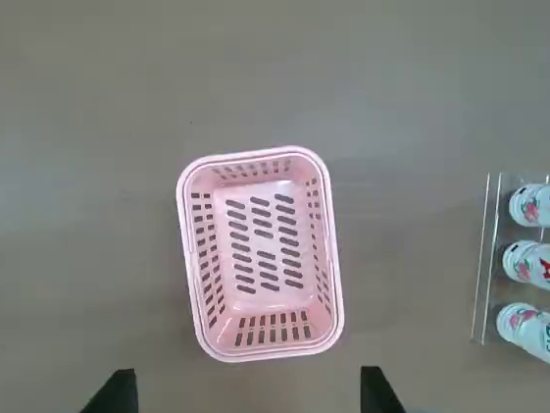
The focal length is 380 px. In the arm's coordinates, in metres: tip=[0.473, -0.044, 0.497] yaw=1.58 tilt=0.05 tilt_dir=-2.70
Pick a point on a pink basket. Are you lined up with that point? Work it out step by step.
Pink basket: at (261, 354)
Spot straight below the gripper: (275, 248)
Offset right in the image ≈ -0.016 m
Offset up in the image ≈ -0.126 m
Image right, in the arm's axes = (cos(yaw), sin(yaw)) = (cos(1.58), sin(1.58)) = (-0.009, 1.000)
Image up, in the arm's axes = (-sin(yaw), cos(yaw)) = (-1.000, -0.009)
Move = offset right * image right + offset up * image up = -0.016 * (-0.009, 1.000) + (-0.126) * (-1.000, -0.009) = (0.126, -0.015) m
Target = tip + move = (0.473, -0.044) + (0.126, -0.015) = (0.599, -0.059) m
Distance to move = sqrt(0.126^2 + (-0.015)^2) = 0.127 m
Lined up (within 0.02 m)? 0.127 >= 0.02, so no
